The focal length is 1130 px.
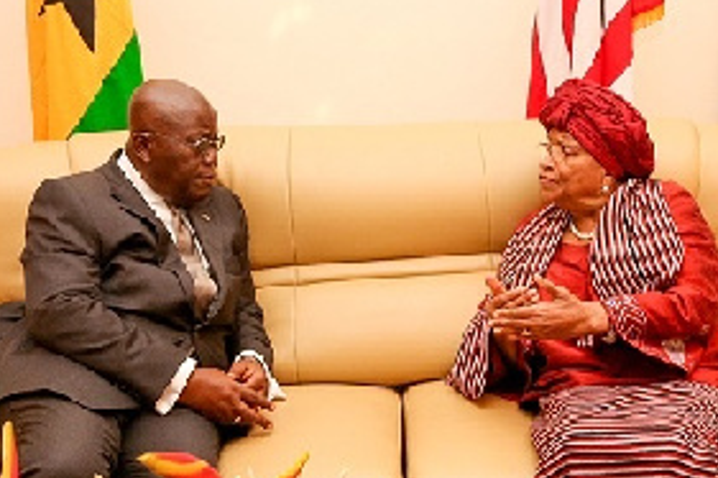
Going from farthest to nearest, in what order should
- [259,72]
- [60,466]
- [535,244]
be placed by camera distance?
[259,72], [535,244], [60,466]

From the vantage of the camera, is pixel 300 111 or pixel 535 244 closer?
pixel 535 244

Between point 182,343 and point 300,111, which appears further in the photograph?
point 300,111

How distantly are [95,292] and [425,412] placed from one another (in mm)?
705

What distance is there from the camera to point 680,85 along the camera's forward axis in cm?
326

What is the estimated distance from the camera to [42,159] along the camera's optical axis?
2568 millimetres

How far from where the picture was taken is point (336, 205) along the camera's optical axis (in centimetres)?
259

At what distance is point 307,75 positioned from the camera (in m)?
3.25

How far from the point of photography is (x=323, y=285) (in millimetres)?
2619

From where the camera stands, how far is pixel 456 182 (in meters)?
2.60

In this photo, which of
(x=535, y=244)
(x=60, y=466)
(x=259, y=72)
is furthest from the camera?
(x=259, y=72)

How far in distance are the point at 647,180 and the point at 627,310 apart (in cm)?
35

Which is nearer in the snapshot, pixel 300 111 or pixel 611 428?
pixel 611 428

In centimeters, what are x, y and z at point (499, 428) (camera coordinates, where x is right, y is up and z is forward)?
(28, -38, 224)

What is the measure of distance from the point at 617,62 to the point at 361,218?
851 mm

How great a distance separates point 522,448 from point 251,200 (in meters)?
0.86

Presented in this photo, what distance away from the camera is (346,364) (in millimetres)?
2523

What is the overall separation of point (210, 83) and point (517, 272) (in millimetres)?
1264

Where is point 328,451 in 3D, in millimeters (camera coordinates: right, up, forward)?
(-56, -399, 2134)

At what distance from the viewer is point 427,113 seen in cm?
329

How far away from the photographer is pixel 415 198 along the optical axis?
2.59 meters

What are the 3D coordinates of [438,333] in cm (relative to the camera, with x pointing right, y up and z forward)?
(18, -21, 252)

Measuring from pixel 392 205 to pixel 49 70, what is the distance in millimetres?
996
